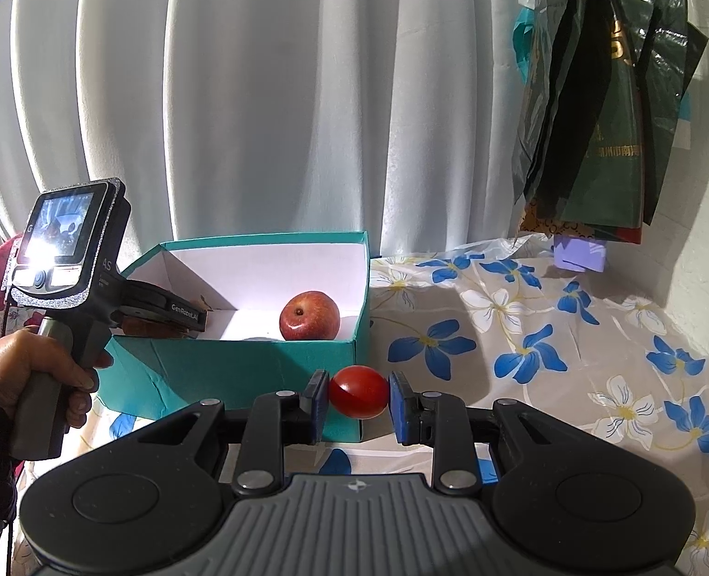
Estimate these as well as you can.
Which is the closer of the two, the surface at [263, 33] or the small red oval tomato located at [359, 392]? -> the small red oval tomato located at [359, 392]
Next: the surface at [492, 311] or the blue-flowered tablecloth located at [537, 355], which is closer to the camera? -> the blue-flowered tablecloth located at [537, 355]
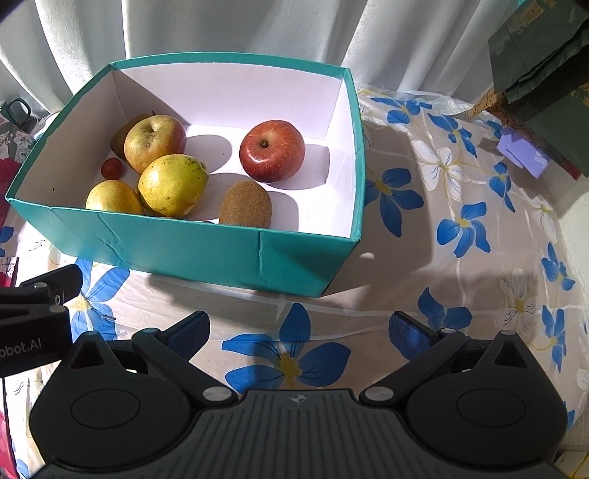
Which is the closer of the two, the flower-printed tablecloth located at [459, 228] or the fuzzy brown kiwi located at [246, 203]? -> the fuzzy brown kiwi
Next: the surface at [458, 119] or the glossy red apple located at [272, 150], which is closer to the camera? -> the glossy red apple located at [272, 150]
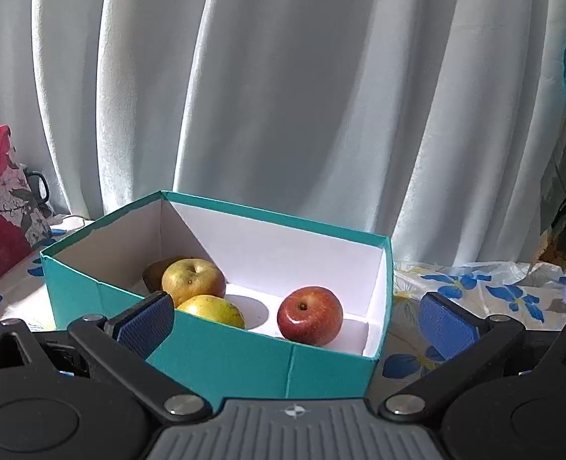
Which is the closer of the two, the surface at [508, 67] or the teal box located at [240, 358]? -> the teal box located at [240, 358]
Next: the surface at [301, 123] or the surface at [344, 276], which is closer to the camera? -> the surface at [344, 276]
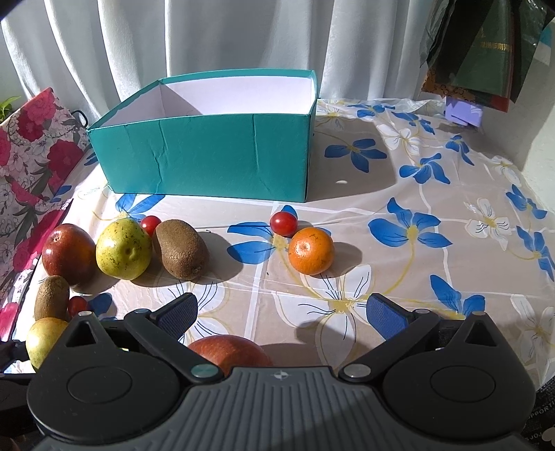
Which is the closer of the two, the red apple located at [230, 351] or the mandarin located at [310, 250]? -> the red apple
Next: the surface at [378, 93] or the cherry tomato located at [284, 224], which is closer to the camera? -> the cherry tomato located at [284, 224]
